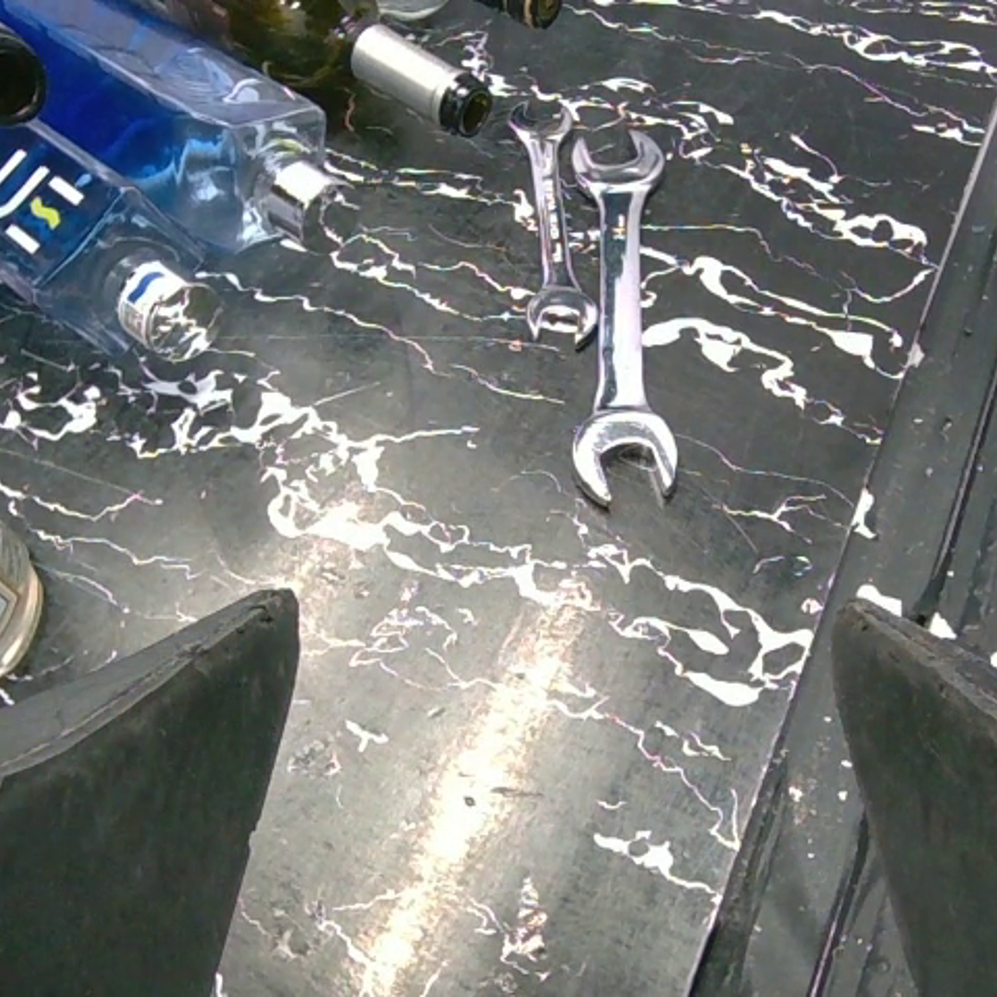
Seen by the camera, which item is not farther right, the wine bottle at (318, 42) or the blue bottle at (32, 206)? the blue bottle
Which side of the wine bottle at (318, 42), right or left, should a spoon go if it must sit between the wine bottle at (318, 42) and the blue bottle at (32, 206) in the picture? left
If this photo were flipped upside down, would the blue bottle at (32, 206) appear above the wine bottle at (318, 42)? yes
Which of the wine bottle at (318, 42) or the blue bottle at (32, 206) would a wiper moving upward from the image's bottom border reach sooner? the blue bottle
